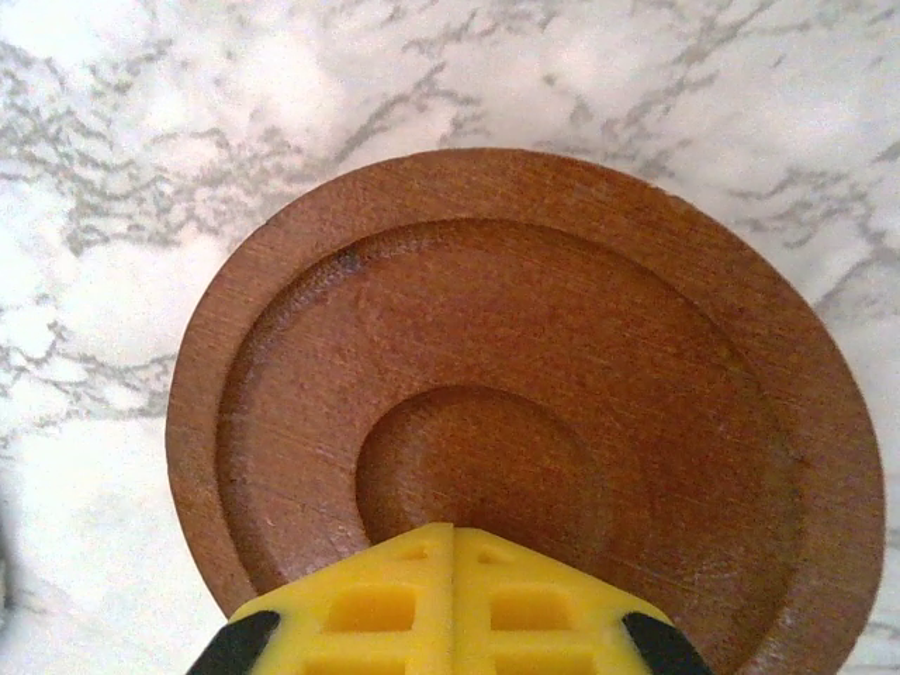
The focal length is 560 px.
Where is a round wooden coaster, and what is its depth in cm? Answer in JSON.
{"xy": [511, 343], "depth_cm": 7.8}
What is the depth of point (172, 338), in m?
0.10
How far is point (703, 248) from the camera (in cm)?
6.7
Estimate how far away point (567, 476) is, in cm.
8.3
